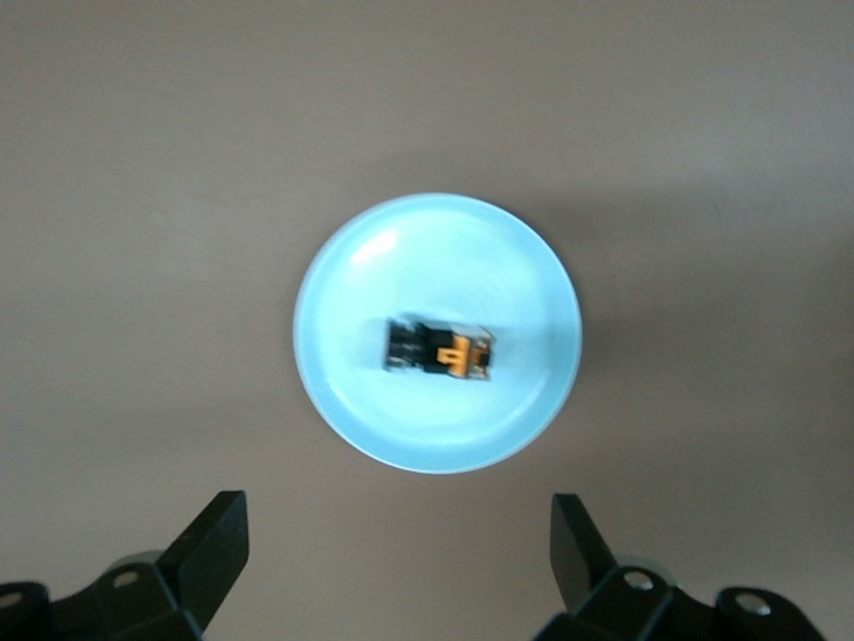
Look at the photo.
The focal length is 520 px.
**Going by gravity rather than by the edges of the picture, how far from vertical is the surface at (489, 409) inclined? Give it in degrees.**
86

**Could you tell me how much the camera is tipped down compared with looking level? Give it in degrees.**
80

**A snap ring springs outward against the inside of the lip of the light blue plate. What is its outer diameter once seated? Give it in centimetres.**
17.7

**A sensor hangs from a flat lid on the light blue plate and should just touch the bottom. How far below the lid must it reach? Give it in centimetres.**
1.4

